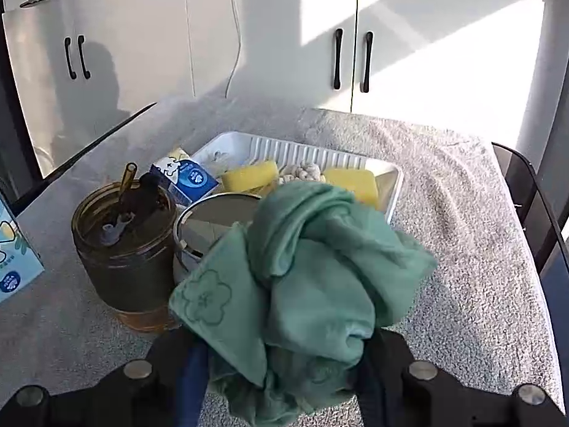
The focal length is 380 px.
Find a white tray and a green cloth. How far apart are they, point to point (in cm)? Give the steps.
White tray: pixel (231, 150), depth ≈ 56.1 cm
Green cloth: pixel (288, 297), depth ≈ 8.6 cm
Difference in the image plane ≈ 12.6 cm
Depth difference = 56.1 - 8.6 = 47.5 cm
Straight-line distance = √(difference in the image plane² + depth difference²) = √(12.6² + 47.5²) = 49.1 cm
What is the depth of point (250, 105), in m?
0.745
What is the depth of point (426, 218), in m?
0.438
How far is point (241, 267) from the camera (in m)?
0.095
